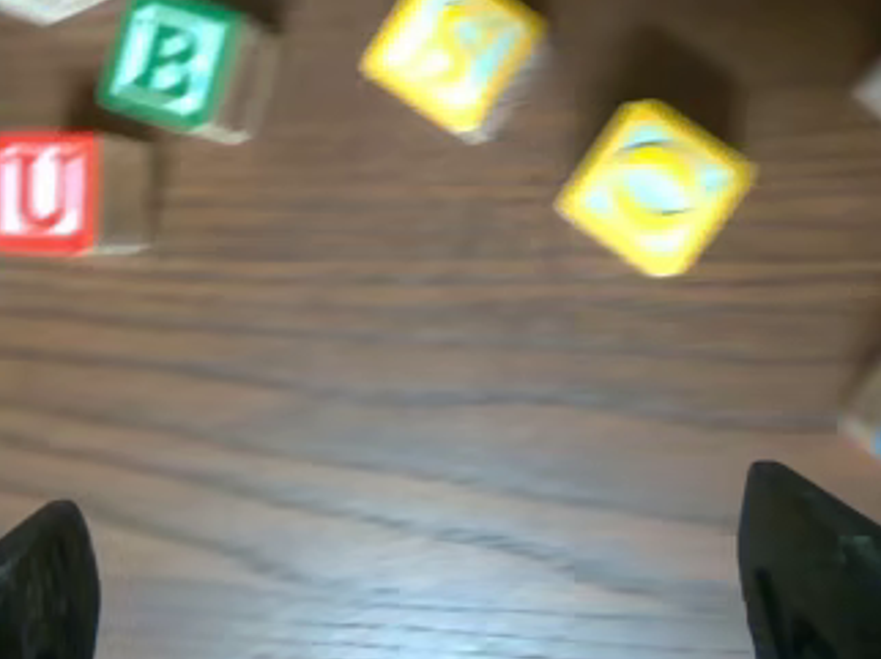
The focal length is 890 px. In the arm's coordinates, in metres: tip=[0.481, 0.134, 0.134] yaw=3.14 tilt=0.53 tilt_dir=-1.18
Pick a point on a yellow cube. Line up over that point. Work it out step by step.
Yellow cube: pixel (658, 187)
Going straight down, the gripper lands at: (509, 402)
Gap right in the image ~ 0.036 m
Gap up in the image ~ 0.052 m
Image right, in the arm's axes = (cos(yaw), sin(yaw)) = (cos(3.14), sin(3.14)) = (-1.000, 0.002)
Image up, in the arm's axes = (-sin(yaw), cos(yaw)) = (-0.002, -1.000)
Move = gap right * image right + gap up * image up = 0.036 * (-1.000, 0.002) + 0.052 * (-0.002, -1.000) = (-0.036, -0.052) m
Target = tip + move = (0.481, 0.134) + (-0.036, -0.052) = (0.445, 0.082) m
Length of the move = sqrt((-0.036)**2 + (-0.052)**2) = 0.063 m
Already lined up (within 0.02 m)? 0.063 >= 0.02, so no
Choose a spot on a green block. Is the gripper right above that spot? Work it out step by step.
Green block: pixel (171, 66)
Going straight down, the gripper lands at: (509, 402)
Gap right in the image ~ -0.079 m
Gap up in the image ~ 0.083 m
Image right, in the arm's axes = (cos(yaw), sin(yaw)) = (cos(3.14), sin(3.14)) = (-1.000, 0.002)
Image up, in the arm's axes = (-sin(yaw), cos(yaw)) = (-0.002, -1.000)
Move = gap right * image right + gap up * image up = -0.079 * (-1.000, 0.002) + 0.083 * (-0.002, -1.000) = (0.079, -0.083) m
Target = tip + move = (0.481, 0.134) + (0.079, -0.083) = (0.560, 0.051) m
Length of the move = sqrt(0.079**2 + (-0.083)**2) = 0.115 m
Lined up (within 0.02 m)? 0.115 >= 0.02, so no
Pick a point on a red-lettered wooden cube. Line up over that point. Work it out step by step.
Red-lettered wooden cube: pixel (67, 181)
Going straight down, the gripper lands at: (509, 402)
Gap right in the image ~ -0.108 m
Gap up in the image ~ 0.056 m
Image right, in the arm's axes = (cos(yaw), sin(yaw)) = (cos(3.14), sin(3.14)) = (-1.000, 0.002)
Image up, in the arm's axes = (-sin(yaw), cos(yaw)) = (-0.002, -1.000)
Move = gap right * image right + gap up * image up = -0.108 * (-1.000, 0.002) + 0.056 * (-0.002, -1.000) = (0.108, -0.056) m
Target = tip + move = (0.481, 0.134) + (0.108, -0.056) = (0.589, 0.078) m
Length of the move = sqrt(0.108**2 + (-0.056)**2) = 0.122 m
Already lined up (within 0.02 m)? 0.122 >= 0.02, so no
